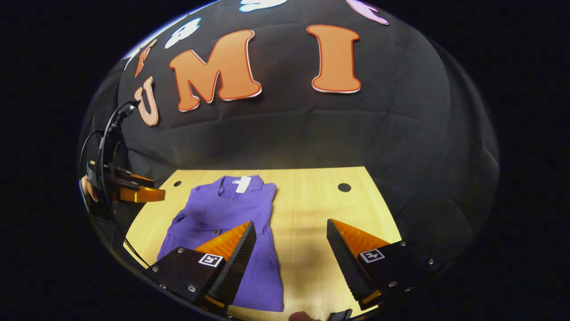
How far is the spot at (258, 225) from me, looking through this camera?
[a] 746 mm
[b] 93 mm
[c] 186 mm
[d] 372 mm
d

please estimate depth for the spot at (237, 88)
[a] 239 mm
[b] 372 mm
b

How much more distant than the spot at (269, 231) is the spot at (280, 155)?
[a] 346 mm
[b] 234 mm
b

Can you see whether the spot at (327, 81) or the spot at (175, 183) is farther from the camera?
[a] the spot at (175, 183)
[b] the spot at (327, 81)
a

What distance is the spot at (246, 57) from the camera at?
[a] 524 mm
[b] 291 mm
b

